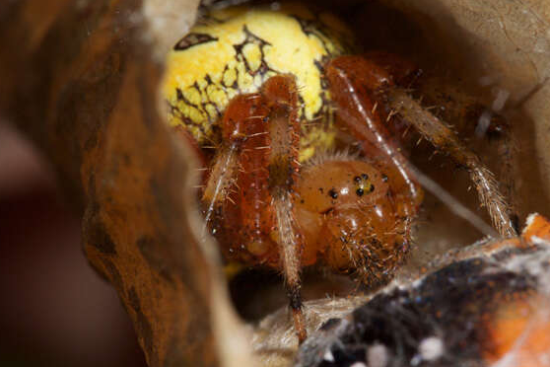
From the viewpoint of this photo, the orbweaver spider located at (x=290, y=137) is 5.7 centimetres away.
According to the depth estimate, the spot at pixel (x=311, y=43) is 6.1 centimetres from the camera.
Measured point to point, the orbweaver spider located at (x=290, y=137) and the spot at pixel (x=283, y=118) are 0.1 centimetres apart.
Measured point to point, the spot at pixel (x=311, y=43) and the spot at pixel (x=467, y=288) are 1.9 centimetres apart.
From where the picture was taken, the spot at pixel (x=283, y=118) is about 5.7 centimetres away.
